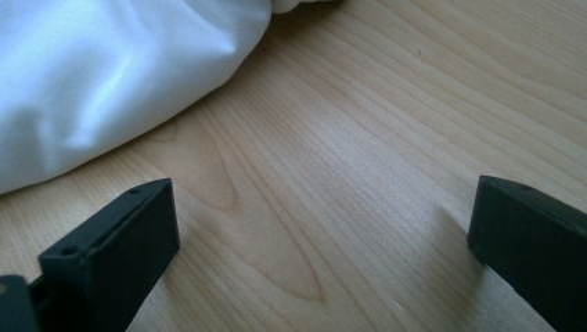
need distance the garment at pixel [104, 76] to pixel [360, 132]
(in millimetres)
89
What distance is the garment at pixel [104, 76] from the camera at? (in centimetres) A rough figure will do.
9
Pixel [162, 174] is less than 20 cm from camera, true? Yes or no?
yes
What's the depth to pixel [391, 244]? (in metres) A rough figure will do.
0.10
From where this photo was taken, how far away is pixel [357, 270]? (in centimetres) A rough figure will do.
9
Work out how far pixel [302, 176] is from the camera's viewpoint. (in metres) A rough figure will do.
0.11
